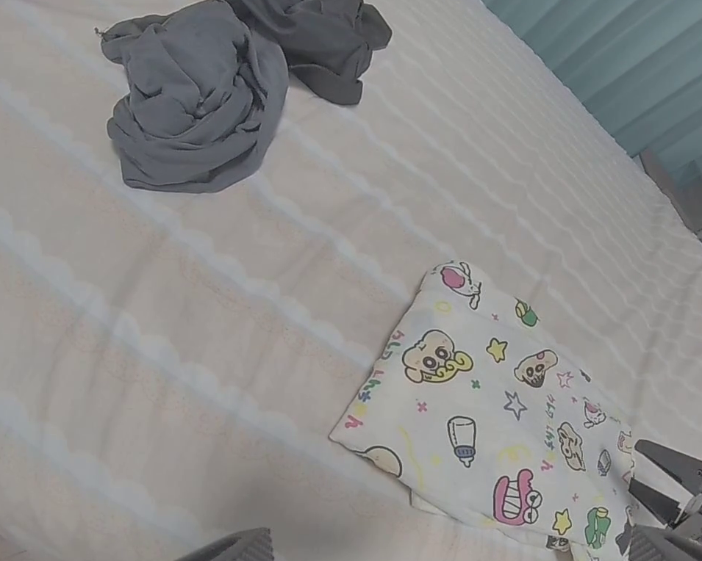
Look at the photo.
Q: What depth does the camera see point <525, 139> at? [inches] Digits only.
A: 25.2
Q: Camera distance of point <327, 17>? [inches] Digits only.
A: 14.0
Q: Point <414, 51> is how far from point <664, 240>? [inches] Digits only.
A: 31.6
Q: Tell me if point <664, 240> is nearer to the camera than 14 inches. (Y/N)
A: N
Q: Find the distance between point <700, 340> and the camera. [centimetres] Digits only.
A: 58.8
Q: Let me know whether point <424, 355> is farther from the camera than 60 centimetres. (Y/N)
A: N
